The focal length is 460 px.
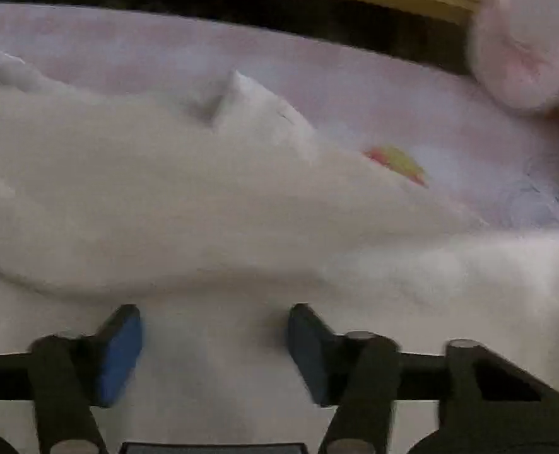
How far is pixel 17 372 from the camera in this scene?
75 millimetres

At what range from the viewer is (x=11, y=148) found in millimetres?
203

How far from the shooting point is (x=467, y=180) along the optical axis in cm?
23.1

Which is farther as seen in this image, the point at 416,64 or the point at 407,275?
the point at 416,64

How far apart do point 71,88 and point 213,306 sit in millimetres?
155

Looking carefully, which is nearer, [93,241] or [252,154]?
[93,241]

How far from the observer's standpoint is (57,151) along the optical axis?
0.204m

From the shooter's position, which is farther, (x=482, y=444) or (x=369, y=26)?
(x=369, y=26)

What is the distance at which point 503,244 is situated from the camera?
16.6 centimetres

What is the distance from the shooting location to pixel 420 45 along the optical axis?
12.64 inches

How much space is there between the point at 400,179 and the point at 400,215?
0.90 inches

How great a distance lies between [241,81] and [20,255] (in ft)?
0.410

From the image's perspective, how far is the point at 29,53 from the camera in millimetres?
284

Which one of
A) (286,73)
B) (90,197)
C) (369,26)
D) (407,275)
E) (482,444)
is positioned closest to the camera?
(482,444)

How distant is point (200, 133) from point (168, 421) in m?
0.128

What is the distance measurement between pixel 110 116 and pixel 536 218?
0.225m

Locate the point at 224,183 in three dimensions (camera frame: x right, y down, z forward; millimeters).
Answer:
(-23, -18, 199)

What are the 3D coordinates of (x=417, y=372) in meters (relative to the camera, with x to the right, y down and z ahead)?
(0.027, 0.028, 0.086)

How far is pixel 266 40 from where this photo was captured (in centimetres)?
29.7

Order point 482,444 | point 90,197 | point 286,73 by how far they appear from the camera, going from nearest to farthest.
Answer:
point 482,444 < point 90,197 < point 286,73

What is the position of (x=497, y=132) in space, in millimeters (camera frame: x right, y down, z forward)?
(132, -54, 256)

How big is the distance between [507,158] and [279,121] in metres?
0.135

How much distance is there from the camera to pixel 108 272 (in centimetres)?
17.2
